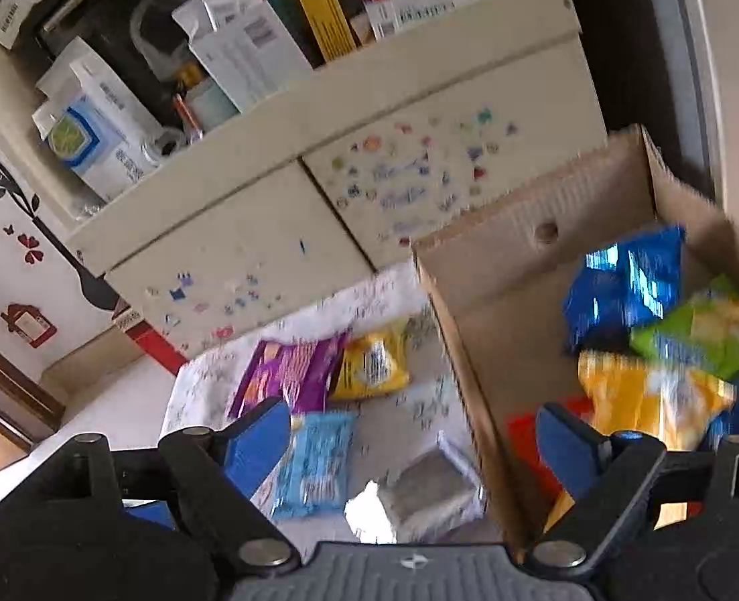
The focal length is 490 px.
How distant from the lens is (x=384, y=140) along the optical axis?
41.7cm

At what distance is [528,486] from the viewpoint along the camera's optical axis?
25.2 cm

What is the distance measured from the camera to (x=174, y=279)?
507 millimetres

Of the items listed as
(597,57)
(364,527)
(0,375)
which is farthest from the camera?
(0,375)

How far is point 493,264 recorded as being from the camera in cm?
36.0

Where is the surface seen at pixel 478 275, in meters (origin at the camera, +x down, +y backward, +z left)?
(-0.018, -0.364, -0.081)

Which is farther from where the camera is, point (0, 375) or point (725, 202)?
point (0, 375)

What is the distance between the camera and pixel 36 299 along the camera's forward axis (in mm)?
1138

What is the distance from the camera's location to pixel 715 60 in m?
0.27

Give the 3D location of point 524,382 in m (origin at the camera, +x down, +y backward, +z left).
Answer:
(0.056, -0.320, -0.103)

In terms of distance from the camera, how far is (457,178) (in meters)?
0.44

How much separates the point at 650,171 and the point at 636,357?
16.2 centimetres

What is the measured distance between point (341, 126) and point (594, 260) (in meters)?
0.24

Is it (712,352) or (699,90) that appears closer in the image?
(712,352)

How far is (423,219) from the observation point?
1.546 ft

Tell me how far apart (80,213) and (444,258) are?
0.39 metres

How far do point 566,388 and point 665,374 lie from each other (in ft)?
0.37

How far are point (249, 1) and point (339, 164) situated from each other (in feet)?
0.54

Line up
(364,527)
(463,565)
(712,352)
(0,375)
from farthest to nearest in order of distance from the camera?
(0,375) → (364,527) → (712,352) → (463,565)

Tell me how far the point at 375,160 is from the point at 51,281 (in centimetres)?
107.6

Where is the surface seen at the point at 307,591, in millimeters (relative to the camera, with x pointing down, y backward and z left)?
(34, -51, 8)

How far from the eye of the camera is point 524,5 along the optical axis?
338 millimetres

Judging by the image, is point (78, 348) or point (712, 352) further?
point (78, 348)
